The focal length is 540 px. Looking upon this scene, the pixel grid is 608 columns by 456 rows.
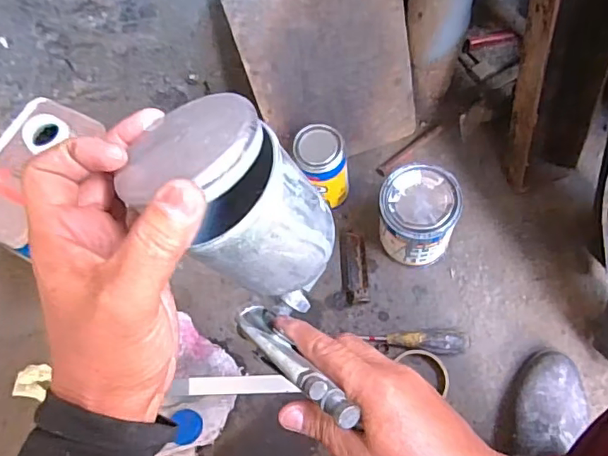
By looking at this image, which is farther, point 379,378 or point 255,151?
point 379,378

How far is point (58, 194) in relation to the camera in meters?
0.270

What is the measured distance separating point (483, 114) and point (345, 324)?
0.378 metres

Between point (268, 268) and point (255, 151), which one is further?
point (268, 268)

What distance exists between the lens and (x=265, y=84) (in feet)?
2.468

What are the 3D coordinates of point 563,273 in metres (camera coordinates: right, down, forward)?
(0.388, 0.068, 0.767)

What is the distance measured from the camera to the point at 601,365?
702 millimetres

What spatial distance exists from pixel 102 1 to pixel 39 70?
6.17 inches

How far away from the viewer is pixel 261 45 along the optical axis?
2.358ft

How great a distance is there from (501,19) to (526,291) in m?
0.437

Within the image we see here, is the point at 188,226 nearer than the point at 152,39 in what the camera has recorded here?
Yes

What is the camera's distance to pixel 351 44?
742 millimetres

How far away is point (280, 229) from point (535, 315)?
0.594 metres

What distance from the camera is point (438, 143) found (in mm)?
870

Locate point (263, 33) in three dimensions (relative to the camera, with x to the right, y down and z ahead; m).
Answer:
(-0.048, -0.244, 0.709)

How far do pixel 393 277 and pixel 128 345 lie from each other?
0.588m

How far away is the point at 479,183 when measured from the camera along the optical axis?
851 millimetres

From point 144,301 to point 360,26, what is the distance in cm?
59.1

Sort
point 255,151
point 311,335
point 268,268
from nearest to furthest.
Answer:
point 255,151, point 268,268, point 311,335

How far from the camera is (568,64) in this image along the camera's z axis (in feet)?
2.299

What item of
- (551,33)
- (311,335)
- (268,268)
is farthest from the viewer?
(551,33)

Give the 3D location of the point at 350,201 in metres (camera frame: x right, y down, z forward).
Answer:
(0.075, -0.040, 0.851)

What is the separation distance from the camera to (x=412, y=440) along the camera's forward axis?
27.8 cm
